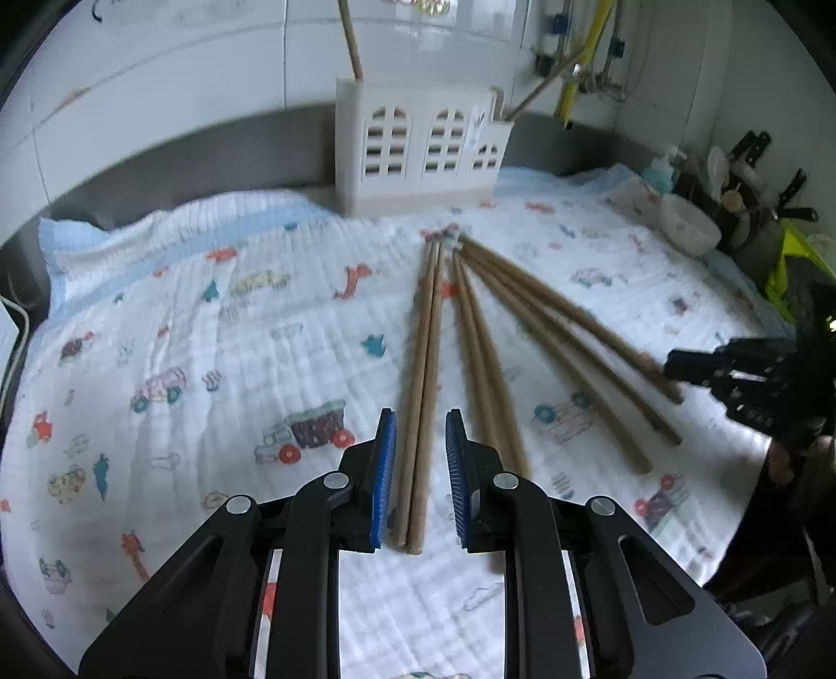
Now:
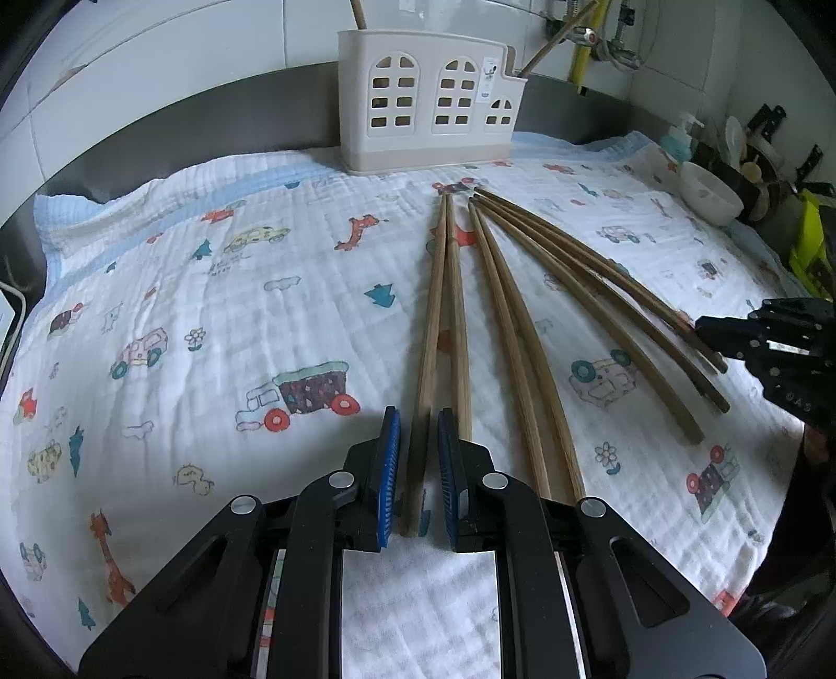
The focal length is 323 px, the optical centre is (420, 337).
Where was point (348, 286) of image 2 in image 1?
[345, 335]
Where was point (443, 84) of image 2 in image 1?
[433, 133]
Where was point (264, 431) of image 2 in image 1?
[279, 463]
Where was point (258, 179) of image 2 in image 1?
[258, 219]
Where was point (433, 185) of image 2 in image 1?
[421, 232]
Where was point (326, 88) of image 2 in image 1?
[322, 130]
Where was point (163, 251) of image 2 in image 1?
[171, 288]
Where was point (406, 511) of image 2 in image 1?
[396, 525]
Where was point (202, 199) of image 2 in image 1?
[205, 235]
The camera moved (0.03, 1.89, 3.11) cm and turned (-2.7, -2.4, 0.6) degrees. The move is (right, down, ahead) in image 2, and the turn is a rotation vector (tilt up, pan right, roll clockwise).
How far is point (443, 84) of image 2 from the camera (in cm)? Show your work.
Match in image 1: (433, 133)
Lens distortion: too large to triangulate
Depth by eye ~ 22.1 cm
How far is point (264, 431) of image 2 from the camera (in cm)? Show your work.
Match in image 1: (279, 463)
Lens distortion: too large to triangulate
Depth by eye ~ 11.8 cm
